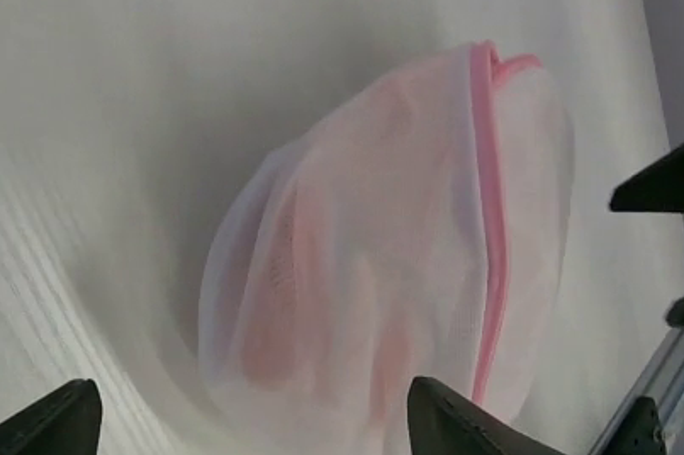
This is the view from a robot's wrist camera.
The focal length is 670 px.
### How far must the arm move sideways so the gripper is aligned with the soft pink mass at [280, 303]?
right by 0.4 inches

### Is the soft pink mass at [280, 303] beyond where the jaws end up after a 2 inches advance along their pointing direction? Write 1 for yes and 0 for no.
1

